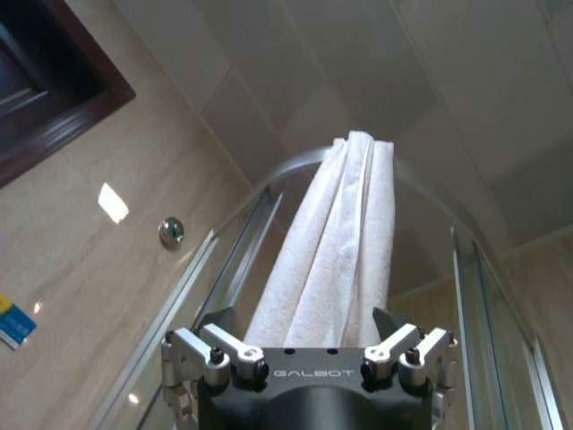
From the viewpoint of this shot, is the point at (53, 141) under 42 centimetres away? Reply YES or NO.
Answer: NO
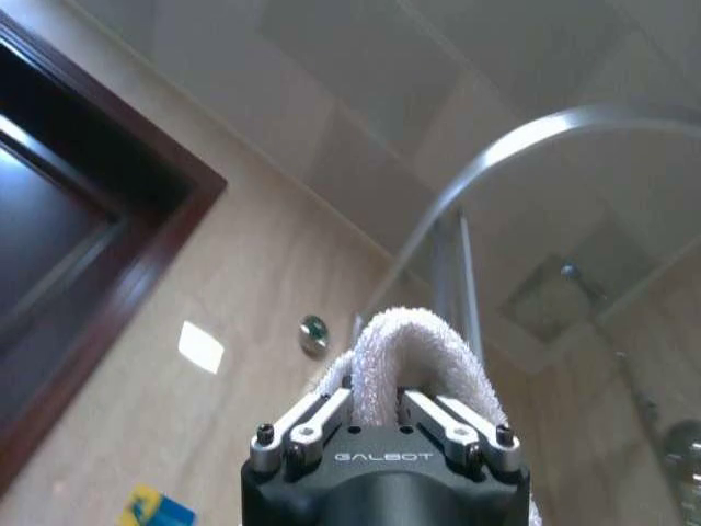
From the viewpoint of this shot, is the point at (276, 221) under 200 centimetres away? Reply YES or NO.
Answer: YES
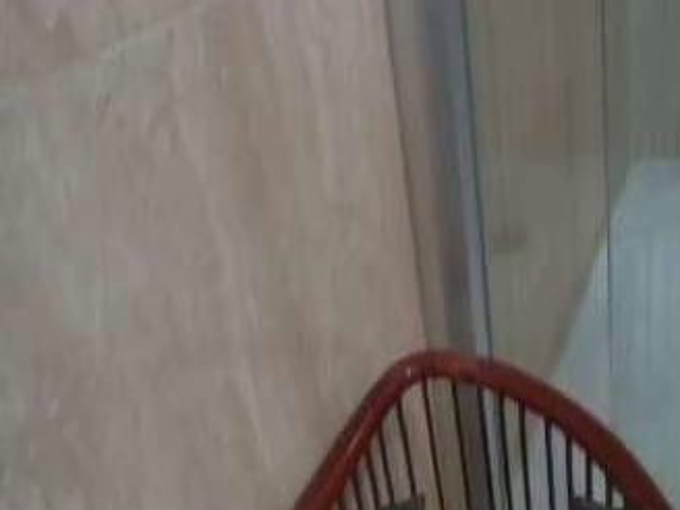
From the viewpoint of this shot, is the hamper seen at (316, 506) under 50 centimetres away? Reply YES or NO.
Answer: YES
